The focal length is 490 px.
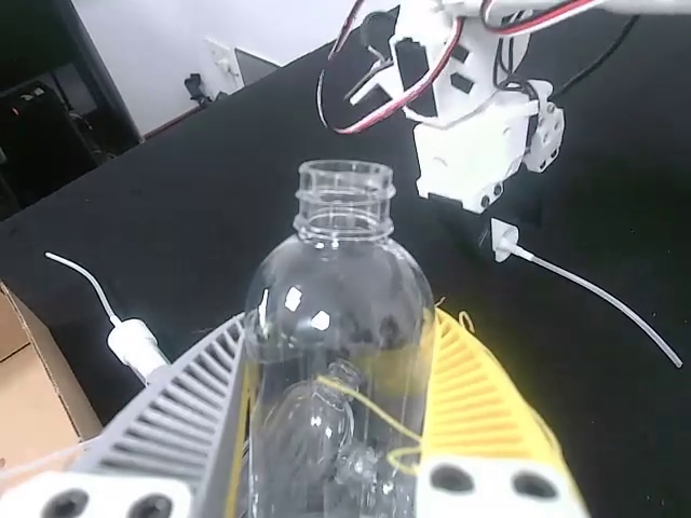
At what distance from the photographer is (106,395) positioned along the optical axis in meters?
0.403
